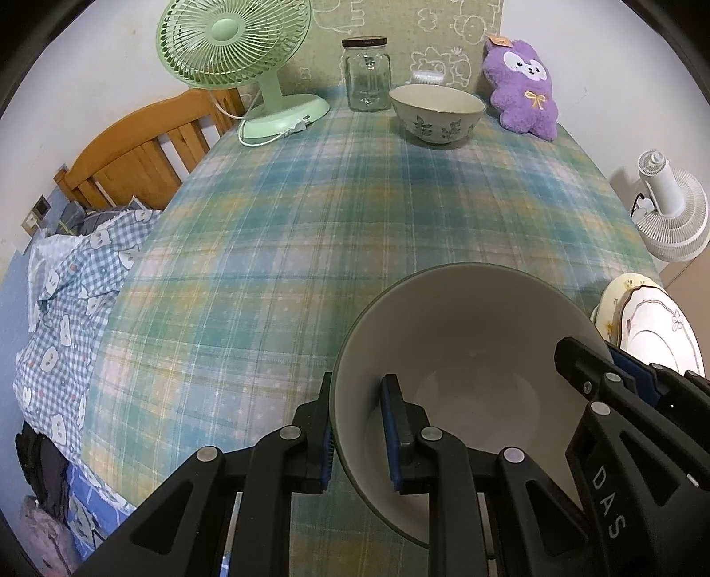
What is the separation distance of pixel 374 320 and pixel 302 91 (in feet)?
1.941

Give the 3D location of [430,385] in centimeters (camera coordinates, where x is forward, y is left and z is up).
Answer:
(14.6, -4.1, -4.3)

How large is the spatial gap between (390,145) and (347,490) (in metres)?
0.375

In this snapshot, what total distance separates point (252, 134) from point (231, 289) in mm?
319

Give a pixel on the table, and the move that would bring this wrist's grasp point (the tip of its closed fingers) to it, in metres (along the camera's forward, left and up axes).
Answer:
(311,222), offset (0.122, 0.045, 0.119)

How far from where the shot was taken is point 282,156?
1.057 ft

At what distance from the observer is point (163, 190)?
2.144 ft

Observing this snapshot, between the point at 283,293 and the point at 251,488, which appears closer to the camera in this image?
the point at 251,488

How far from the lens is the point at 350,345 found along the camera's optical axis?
11.1cm

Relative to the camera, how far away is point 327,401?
3.86 inches

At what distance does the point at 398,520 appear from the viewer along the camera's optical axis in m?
0.069

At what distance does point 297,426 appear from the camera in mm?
80

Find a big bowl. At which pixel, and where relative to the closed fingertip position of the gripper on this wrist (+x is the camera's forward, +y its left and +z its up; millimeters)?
(466, 355), offset (14, -62, 9)

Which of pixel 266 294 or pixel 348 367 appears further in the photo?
pixel 266 294

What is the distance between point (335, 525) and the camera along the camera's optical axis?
135mm

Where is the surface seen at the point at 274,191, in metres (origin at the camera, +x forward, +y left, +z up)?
(0.284, 0.097, 0.136)

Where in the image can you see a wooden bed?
(133, 151)

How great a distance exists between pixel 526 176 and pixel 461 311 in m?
0.276

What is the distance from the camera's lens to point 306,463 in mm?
69

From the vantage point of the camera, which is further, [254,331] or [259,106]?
[259,106]
